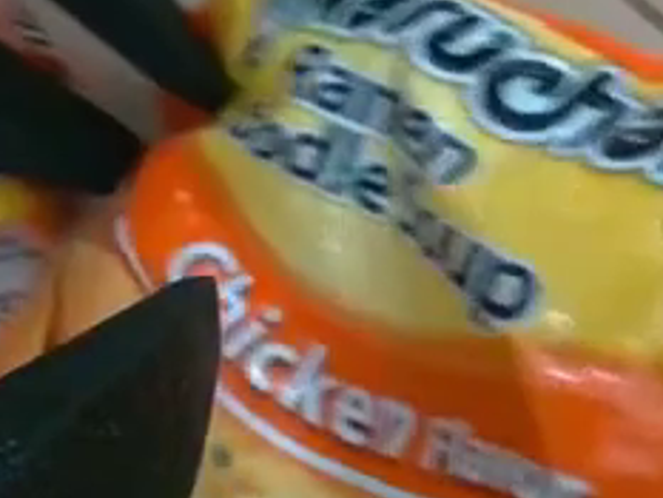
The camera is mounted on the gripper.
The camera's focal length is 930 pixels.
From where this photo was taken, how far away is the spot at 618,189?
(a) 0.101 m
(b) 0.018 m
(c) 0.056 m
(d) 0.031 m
a
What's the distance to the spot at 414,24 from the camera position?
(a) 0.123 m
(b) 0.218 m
a
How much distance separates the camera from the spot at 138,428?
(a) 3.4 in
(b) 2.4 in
a
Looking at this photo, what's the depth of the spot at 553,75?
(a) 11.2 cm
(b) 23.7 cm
a
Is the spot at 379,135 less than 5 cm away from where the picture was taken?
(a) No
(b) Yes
a
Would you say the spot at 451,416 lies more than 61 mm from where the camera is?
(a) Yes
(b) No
a
